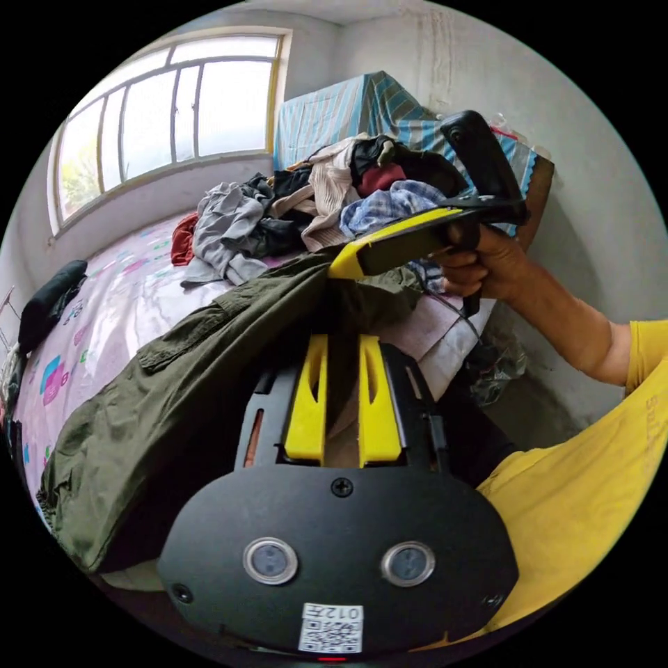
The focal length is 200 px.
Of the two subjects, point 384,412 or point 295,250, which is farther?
point 295,250

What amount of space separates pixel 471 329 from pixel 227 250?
677 mm

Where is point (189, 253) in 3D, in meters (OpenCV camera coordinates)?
(-0.537, -0.317, 0.566)

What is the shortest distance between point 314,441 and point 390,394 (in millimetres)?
39

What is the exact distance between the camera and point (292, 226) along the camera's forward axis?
545 mm

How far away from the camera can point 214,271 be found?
0.49 meters

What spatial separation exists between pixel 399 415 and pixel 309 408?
37mm

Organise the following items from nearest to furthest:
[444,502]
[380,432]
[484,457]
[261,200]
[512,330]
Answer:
[444,502] → [380,432] → [484,457] → [261,200] → [512,330]

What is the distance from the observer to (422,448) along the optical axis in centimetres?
6.2

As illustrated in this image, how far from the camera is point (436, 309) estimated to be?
418 millimetres

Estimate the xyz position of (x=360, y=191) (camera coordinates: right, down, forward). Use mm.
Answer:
(102, -602, 660)

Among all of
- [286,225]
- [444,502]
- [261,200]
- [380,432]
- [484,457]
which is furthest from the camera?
[261,200]

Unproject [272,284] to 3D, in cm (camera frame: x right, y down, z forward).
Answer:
(-12.3, -10.9, 36.3)

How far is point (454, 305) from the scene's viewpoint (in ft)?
1.45

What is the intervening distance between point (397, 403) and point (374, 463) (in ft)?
0.09

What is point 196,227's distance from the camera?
587 millimetres

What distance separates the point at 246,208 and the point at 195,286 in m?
0.35

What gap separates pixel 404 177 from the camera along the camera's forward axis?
591 mm

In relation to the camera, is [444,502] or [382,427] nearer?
[444,502]

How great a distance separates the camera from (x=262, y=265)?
463mm

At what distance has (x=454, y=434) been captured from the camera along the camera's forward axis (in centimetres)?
41.9

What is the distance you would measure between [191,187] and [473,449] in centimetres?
266.5

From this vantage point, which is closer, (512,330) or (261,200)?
(261,200)
